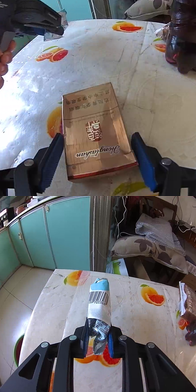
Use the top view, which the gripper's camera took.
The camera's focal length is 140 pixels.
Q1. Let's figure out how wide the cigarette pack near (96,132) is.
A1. 5.2 cm

